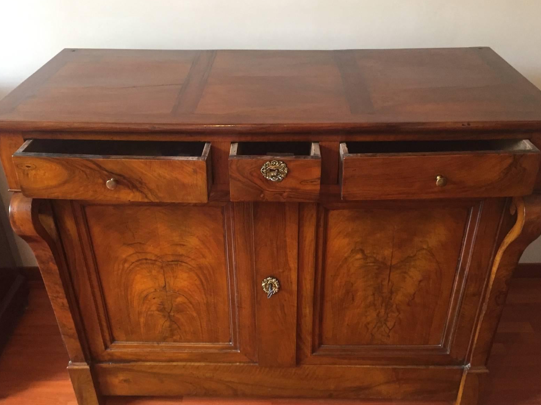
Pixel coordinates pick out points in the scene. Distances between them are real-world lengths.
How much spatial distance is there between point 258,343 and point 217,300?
6.1 inches

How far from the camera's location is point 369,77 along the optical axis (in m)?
1.19

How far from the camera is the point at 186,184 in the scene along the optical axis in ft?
3.23

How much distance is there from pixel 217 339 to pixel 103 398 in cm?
40

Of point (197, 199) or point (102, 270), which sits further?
point (102, 270)

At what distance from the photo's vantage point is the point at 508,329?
1.66 meters

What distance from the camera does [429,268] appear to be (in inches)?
45.9

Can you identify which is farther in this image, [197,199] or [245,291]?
[245,291]

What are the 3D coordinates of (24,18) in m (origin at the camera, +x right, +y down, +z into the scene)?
(-0.68, -0.51, 1.43)

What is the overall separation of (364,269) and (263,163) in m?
0.38

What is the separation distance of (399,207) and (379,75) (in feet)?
1.07

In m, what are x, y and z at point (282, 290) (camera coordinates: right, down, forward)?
(0.03, 0.20, 1.18)

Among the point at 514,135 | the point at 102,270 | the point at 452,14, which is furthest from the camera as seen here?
the point at 452,14

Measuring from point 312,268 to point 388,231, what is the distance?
186 millimetres

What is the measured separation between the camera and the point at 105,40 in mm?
1460

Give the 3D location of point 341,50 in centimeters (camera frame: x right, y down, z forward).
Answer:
(19, -40, 137)

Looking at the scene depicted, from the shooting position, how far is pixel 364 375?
1320 mm

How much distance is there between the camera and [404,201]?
1.07m

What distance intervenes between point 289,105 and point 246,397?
2.76 ft

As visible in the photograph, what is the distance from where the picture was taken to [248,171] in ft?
3.16

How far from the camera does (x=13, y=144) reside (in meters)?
1.03

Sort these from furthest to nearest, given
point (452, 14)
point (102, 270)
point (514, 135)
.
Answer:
point (452, 14)
point (102, 270)
point (514, 135)
